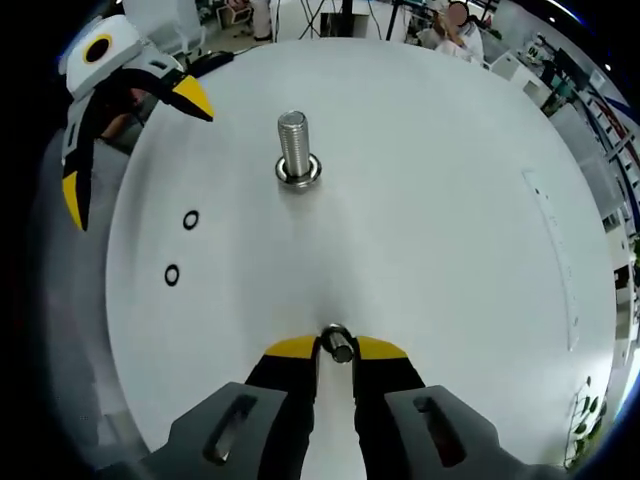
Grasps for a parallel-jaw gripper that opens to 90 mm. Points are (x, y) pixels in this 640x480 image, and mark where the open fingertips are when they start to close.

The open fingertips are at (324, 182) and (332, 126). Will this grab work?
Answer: No

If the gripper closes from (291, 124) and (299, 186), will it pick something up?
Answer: Yes

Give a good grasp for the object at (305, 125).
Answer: [[251, 159], [341, 146]]

